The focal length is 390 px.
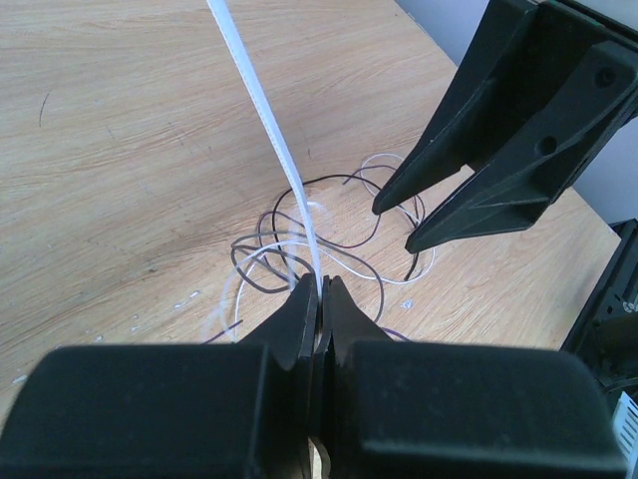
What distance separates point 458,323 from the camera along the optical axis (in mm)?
437

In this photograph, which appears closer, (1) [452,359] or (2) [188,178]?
(1) [452,359]

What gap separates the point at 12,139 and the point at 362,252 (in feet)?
1.14

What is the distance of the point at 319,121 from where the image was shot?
503mm

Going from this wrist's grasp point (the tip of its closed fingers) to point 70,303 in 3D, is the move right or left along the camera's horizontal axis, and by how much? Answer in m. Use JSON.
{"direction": "left", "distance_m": 0.188}

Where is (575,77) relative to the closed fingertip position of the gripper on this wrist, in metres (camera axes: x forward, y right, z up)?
(0.014, 0.115, 0.087)

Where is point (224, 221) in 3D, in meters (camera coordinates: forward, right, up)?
(0.387, -0.094, 0.019)

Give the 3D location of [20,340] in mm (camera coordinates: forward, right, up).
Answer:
(279, -216, -72)

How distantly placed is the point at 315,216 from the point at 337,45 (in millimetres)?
317

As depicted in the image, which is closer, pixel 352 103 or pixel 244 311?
pixel 244 311

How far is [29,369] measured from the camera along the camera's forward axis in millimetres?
273

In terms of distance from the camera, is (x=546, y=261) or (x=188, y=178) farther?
(x=546, y=261)

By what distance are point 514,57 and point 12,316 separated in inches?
14.42

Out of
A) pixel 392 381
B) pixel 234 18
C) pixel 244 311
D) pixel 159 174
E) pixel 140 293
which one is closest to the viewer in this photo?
pixel 392 381

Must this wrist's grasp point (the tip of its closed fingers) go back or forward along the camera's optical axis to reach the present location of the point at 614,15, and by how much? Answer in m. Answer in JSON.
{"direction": "forward", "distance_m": 0.019}

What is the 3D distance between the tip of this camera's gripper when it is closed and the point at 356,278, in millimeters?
268

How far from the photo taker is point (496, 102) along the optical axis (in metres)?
0.21

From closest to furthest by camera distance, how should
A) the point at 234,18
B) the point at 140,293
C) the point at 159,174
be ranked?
1. the point at 140,293
2. the point at 159,174
3. the point at 234,18

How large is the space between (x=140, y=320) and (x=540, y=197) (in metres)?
0.30

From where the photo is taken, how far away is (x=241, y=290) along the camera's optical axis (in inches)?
14.18

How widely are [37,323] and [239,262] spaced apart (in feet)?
0.54

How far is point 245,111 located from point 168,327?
0.27 meters

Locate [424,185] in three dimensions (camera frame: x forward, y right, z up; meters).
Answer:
(0.227, 0.061, 0.032)

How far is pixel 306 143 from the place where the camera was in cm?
47.7

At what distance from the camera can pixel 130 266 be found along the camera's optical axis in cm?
33.2

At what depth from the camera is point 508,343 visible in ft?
1.48

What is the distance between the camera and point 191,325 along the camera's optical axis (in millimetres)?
328
